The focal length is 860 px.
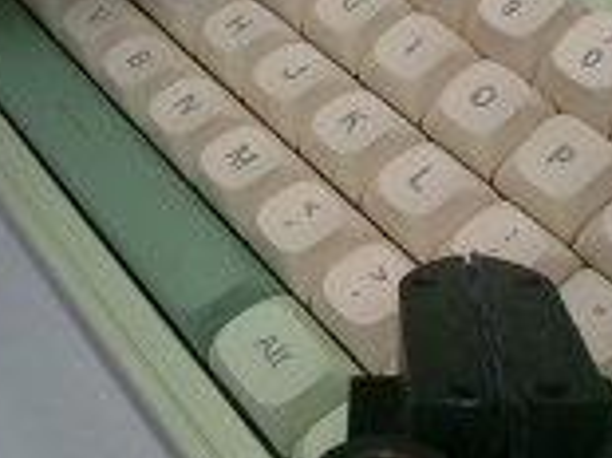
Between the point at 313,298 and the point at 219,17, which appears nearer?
the point at 313,298

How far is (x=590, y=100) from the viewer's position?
14.2cm

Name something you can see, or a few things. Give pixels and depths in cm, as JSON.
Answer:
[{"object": "keys", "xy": [546, 163], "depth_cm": 13.8}]

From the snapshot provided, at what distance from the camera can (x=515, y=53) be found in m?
0.15

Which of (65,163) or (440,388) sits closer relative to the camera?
(440,388)

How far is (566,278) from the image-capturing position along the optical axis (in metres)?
0.13

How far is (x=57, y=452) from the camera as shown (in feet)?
0.55

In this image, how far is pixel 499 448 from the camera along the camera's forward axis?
0.07m

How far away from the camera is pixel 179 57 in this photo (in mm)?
179

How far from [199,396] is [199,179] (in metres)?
0.04

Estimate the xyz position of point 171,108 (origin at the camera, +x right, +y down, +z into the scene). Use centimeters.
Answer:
(-2.5, -2.3, 17.0)

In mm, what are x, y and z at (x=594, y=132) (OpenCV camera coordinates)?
(48, -16, 139)

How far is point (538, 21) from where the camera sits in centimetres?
15.2

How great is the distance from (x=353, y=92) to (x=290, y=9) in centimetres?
3.2

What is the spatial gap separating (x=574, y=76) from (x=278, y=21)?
6.3 cm

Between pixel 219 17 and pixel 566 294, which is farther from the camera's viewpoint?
pixel 219 17

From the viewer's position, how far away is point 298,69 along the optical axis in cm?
16.7
